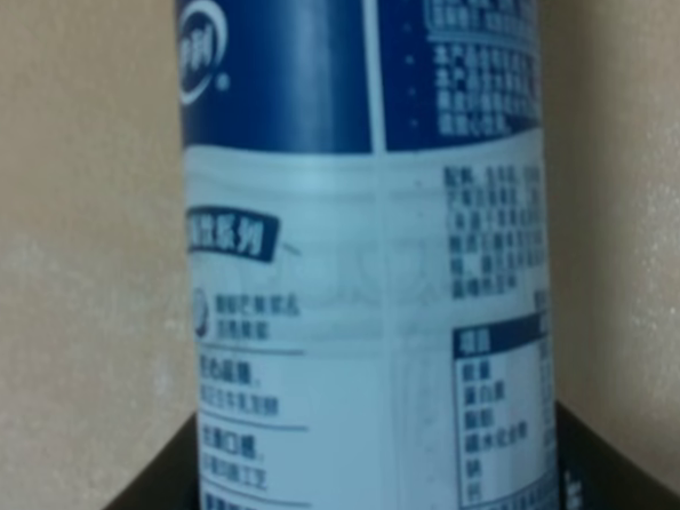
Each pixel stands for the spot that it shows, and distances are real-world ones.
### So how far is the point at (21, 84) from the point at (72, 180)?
2.2 centimeters.

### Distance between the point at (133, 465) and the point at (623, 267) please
10.8 centimeters.

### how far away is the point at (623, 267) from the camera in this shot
13.8 centimeters.

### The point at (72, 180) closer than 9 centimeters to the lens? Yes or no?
No.

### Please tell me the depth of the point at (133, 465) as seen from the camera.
14.7 centimeters.

